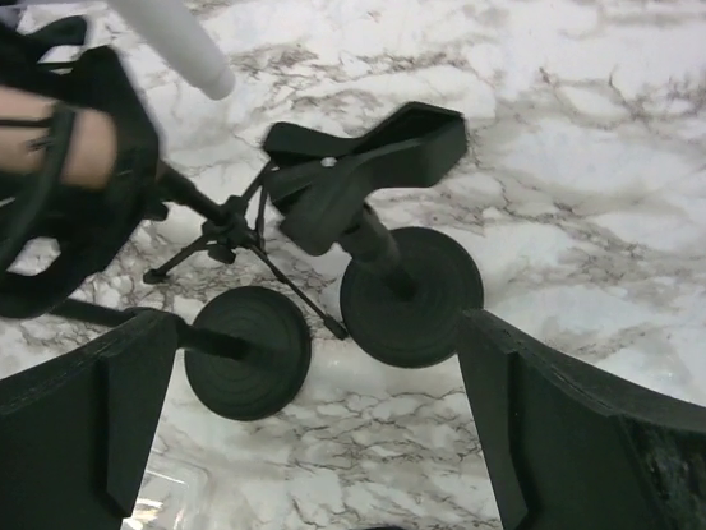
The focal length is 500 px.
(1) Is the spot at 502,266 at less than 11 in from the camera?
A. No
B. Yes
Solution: A
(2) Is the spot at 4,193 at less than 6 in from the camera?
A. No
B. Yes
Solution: B
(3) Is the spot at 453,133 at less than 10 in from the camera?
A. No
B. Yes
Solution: B
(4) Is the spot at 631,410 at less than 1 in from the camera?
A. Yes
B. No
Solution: B
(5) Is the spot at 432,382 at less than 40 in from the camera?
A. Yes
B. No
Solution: A
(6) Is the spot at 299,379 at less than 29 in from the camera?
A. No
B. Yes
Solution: B
